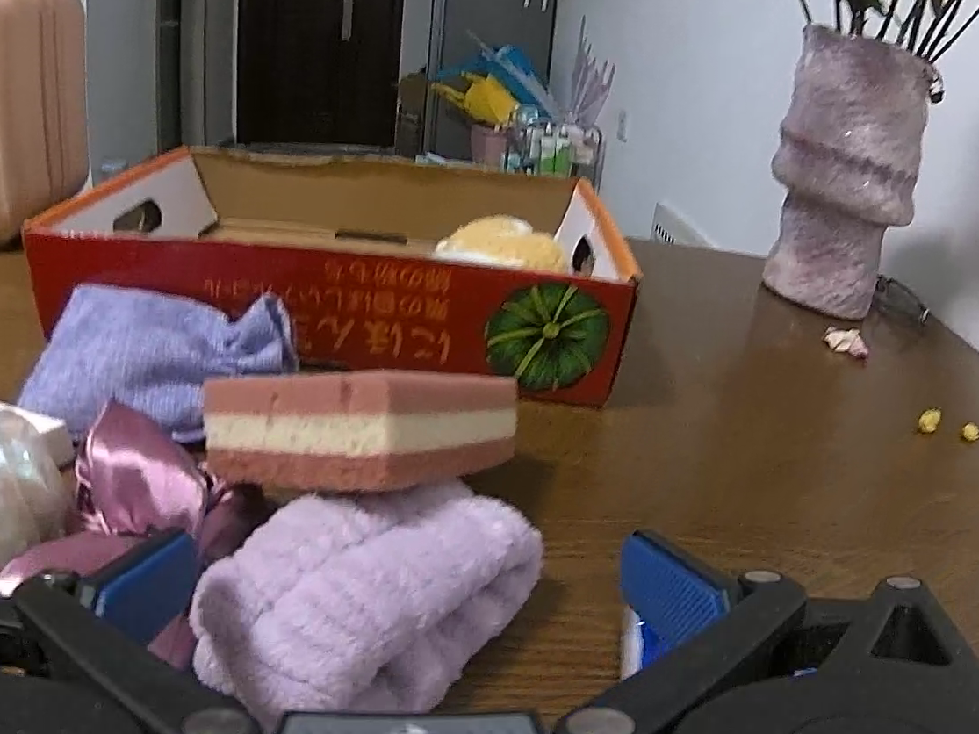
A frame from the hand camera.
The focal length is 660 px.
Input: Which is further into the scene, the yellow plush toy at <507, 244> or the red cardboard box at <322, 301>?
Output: yellow plush toy
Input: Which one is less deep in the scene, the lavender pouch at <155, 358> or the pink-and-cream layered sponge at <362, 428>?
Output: pink-and-cream layered sponge
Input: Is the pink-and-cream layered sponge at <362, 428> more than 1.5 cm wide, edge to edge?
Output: yep
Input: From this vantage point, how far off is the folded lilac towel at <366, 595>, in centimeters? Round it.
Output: 16
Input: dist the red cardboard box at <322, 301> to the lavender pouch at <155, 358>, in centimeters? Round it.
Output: 9
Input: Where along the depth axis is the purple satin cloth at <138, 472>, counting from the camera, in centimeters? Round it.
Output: 18
